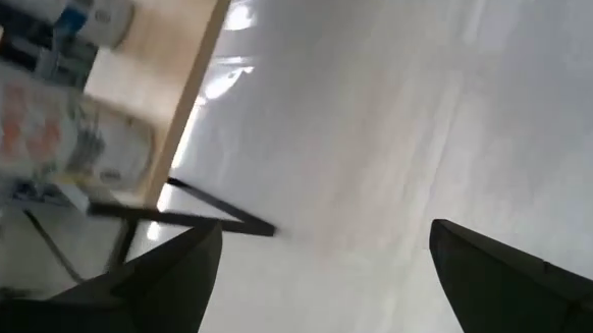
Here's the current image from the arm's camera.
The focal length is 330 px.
**What distance is there between point (77, 112) and point (204, 275), in centimeters? Tell me briefly.**
Looks like 13.9 cm.

**By how much does the camera's distance to point (245, 328) exceed its distance to point (397, 188), in centimeters? Tell me briefly.**
Something like 5.3 cm.

**Camera-to-point (204, 275) range, in centimeters? Tell me briefly.**
About 9.0 cm from the camera.

**How far into the scene is point (570, 276), counting from the camera, in centimeters? Tell me briefly.**
About 6.7 cm from the camera.

**Which is farther away in this picture, point (577, 269) or point (99, 69)? Tell me briefly.**
Point (99, 69), by depth.

**How far away from the viewer does point (77, 112) sit, in centimeters? Tell me briefly.**
It's roughly 17.6 cm from the lens.

